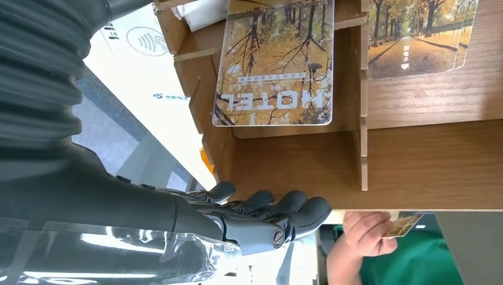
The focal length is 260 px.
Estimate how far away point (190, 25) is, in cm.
14.6
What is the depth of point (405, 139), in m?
0.176
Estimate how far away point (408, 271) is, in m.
0.696
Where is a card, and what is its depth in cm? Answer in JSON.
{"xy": [274, 82], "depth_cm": 11.4}
